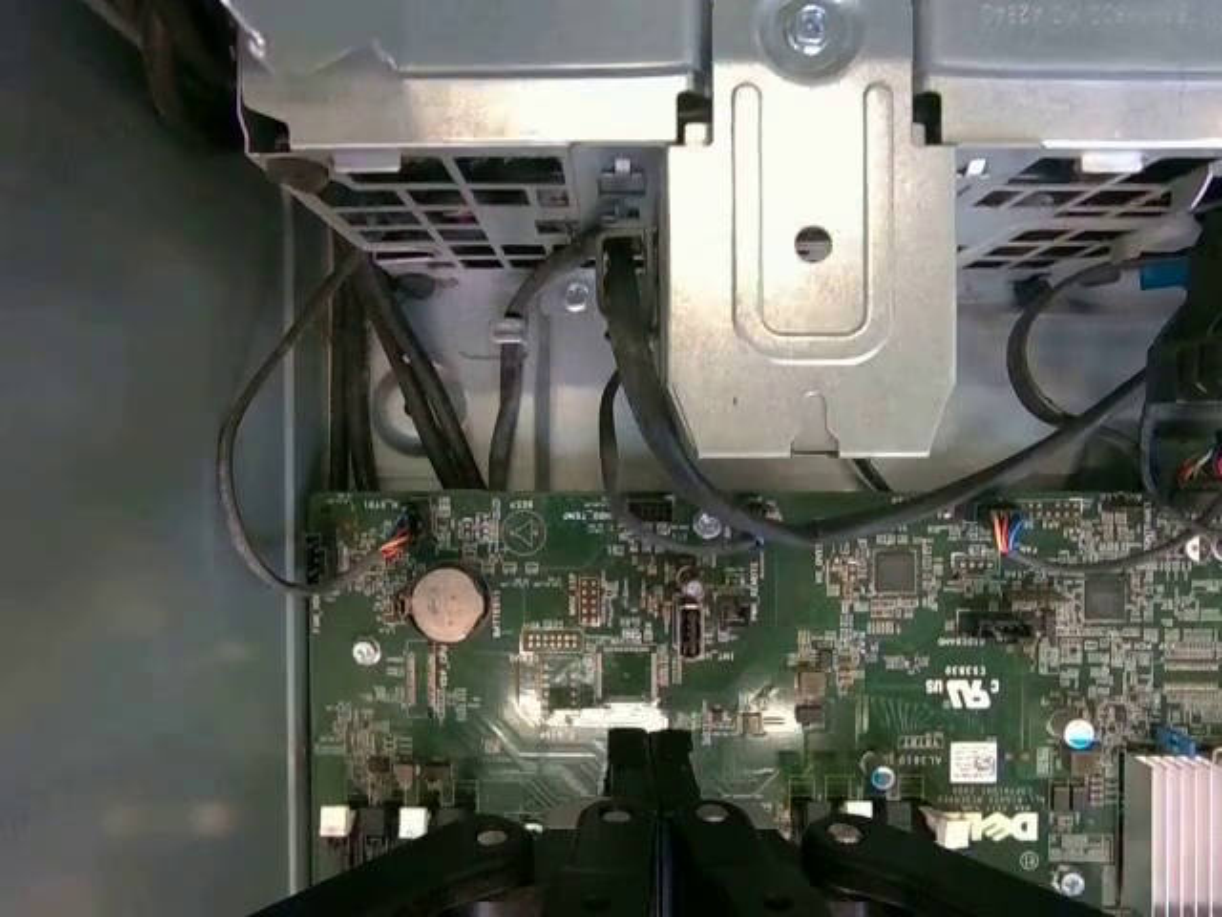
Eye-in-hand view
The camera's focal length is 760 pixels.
Which way, closer to the camera or farther from it, must the round coin battery be carried to arrive at the metal bracket?
closer
Toward the green circuit board at pixel (x=860, y=610), how far does the metal bracket at pixel (x=814, y=251) need to go in each camera direction: left/right, up/down, forward/back? [inches] Use signs: + is left and up and forward.
[-1, -3, 3]
If the metal bracket is your reference, is the round coin battery up or down in this image?
down
Would a person carrying the round coin battery over to the metal bracket have to move it toward the right or the left side of the photo?
right
